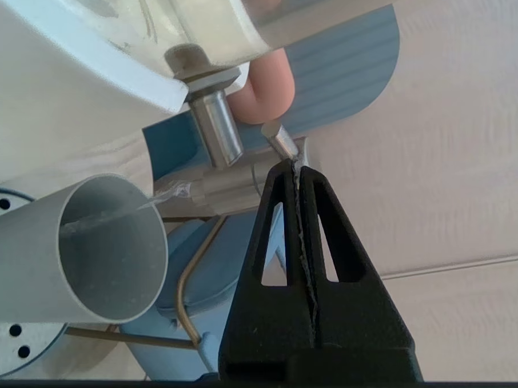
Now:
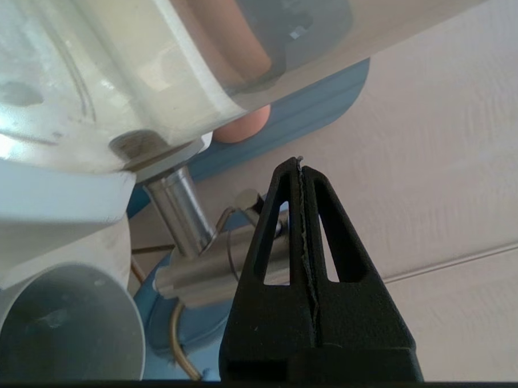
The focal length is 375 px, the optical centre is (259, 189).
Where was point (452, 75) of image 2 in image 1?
[478, 80]
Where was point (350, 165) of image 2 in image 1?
[366, 159]
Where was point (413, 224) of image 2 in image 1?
[421, 223]
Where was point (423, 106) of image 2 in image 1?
[445, 108]
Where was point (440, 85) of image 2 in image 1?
[464, 89]
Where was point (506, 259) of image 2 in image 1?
[510, 269]
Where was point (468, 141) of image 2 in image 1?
[486, 147]
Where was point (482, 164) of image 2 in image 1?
[497, 172]
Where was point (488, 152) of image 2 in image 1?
[505, 161]
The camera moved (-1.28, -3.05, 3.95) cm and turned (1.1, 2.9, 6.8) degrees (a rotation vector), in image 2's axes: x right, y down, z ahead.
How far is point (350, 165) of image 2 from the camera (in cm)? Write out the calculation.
Match in image 1: (366, 159)
Lens distortion: small
Without the rotation = (366, 159) rotated by (-1.1, -2.9, -6.8) degrees = (342, 155)
Parallax in y = 155 - 165 = -10 px
Pixels from centre = 155 - 189 = -34 px
Depth = (focal length × move down - pixels from centre × move ahead) / parallax = (375 × (-3.05) - (-34) × 3.95) / (-10) = (-1143.75 - (-134.3)) / (-10) = -1009.45 / (-10) = 100.9 cm
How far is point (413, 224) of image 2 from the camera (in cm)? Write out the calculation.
Match in image 1: (421, 223)
Lens distortion: small
Without the rotation = (421, 223) rotated by (-1.1, -2.9, -6.8) degrees = (402, 212)
Parallax in y = 212 - 224 = -12 px
Pixels from centre = 212 - 189 = 23 px
Depth = (focal length × move down - pixels from centre × move ahead) / parallax = (375 × (-3.05) - 23 × 3.95) / (-12) = (-1143.75 - 90.85) / (-12) = -1234.6 / (-12) = 102.9 cm
